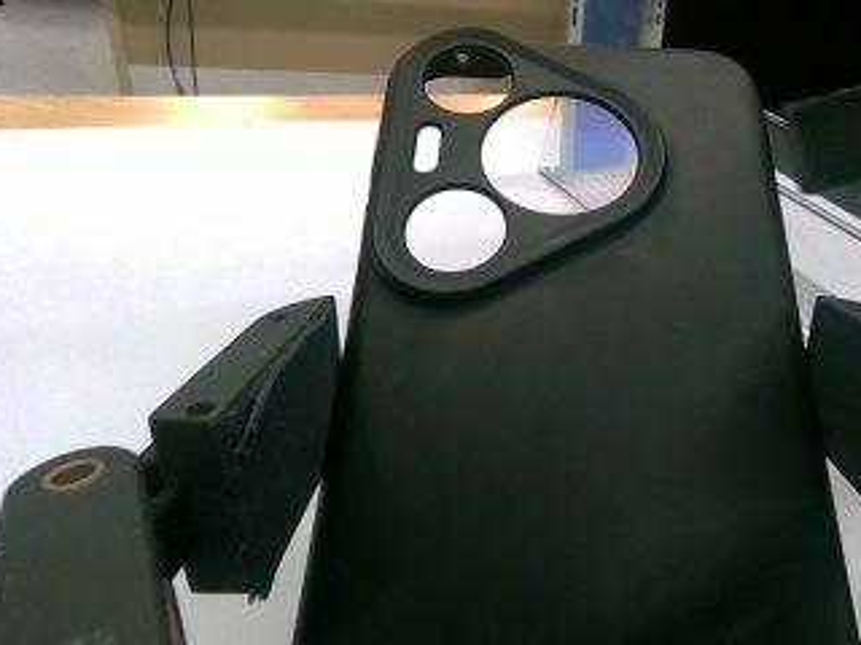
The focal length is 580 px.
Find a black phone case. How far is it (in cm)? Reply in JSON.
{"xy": [579, 501], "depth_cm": 8.3}
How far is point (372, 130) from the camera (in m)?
0.392
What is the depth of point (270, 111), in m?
0.431
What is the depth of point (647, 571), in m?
0.079
